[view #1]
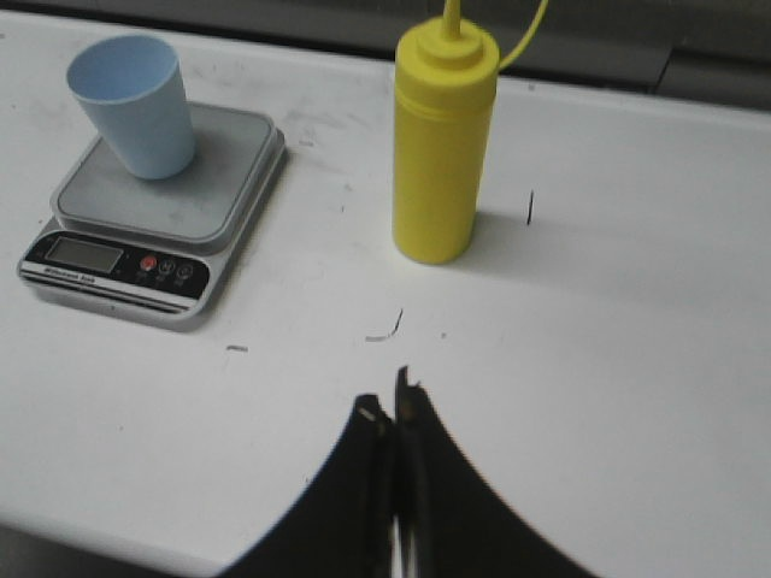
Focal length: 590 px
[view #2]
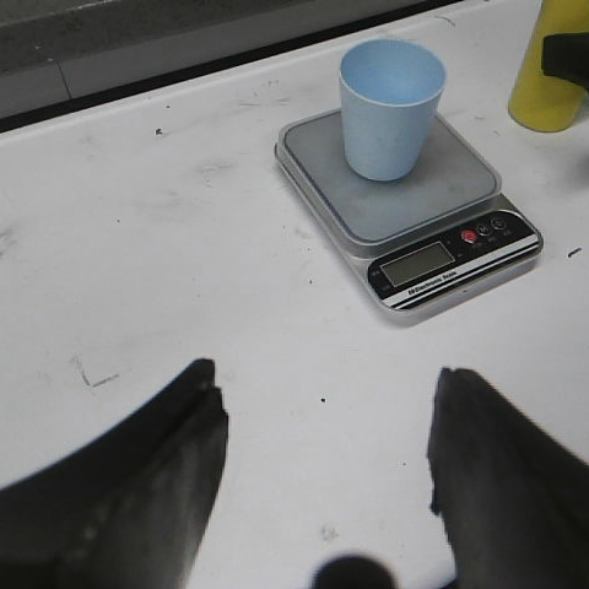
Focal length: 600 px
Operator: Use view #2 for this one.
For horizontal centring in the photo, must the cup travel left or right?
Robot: left
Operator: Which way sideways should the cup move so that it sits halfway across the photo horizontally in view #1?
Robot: right
